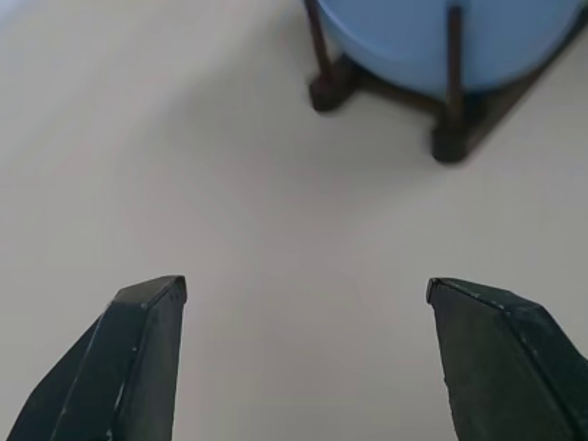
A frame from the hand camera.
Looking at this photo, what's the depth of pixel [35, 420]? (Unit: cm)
Roughly 6 cm.
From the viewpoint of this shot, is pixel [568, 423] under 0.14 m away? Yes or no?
Yes.
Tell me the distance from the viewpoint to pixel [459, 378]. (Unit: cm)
Roughly 9 cm.
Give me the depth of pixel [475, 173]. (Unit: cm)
Roughly 31 cm.
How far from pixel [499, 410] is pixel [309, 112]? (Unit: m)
Roughly 0.32 m.
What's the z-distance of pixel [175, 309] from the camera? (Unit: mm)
Roughly 90 mm.
